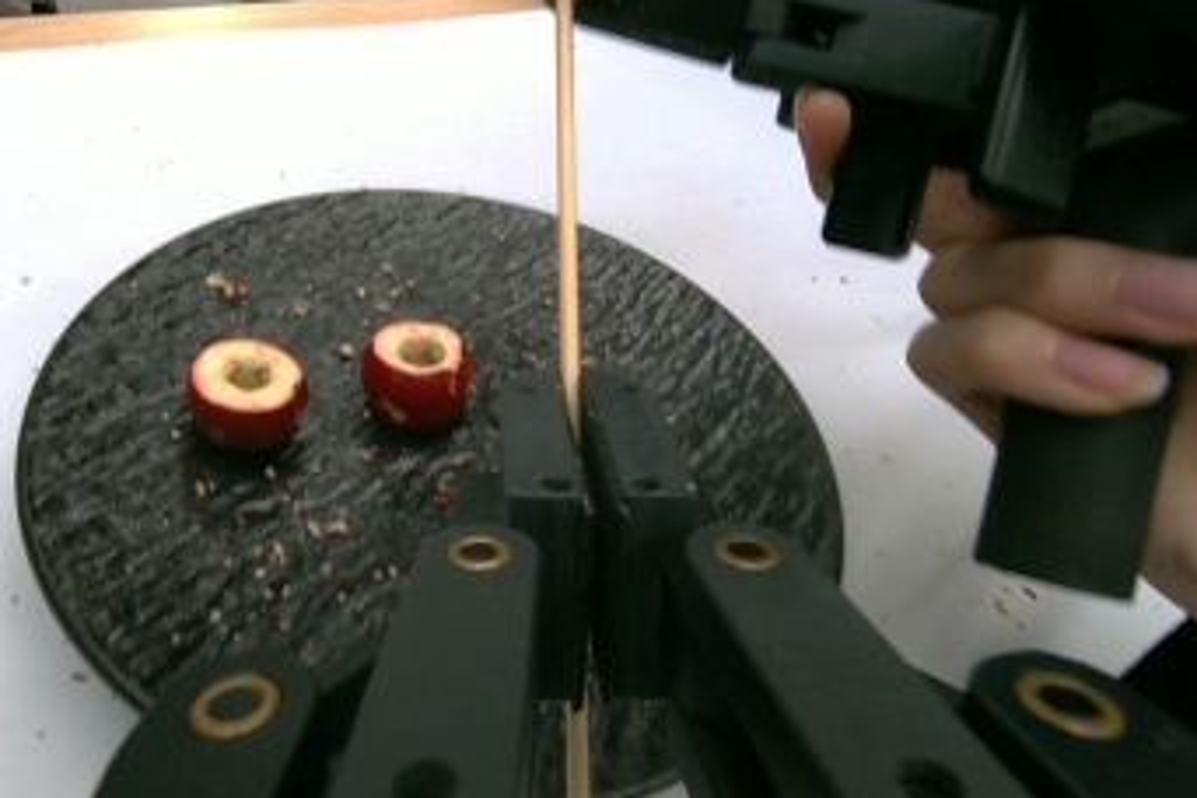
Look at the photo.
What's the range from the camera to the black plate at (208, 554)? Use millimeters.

Depth: 167 millimeters.

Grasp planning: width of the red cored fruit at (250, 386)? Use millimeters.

Around 27 millimeters, I'd say.

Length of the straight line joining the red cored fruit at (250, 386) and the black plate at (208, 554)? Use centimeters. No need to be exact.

It comes to 5 centimeters.

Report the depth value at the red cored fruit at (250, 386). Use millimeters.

About 197 millimeters from the camera.

